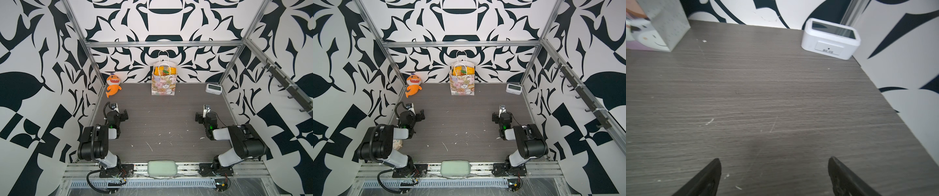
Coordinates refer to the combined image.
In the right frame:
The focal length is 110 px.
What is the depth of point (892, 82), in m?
0.278
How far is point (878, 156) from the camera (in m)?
0.156
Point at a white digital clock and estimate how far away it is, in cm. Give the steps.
Location: (831, 39)
Edges: (803, 33), (858, 46)
Size in pixels = √((858 − 803)² + (46 − 33)²) = 57 px
True size ≈ 13.7 cm
Depth = focal length × true size ÷ size in pixels = 110 × 13.7 ÷ 57 = 26.4 cm
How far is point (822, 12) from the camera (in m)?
0.376
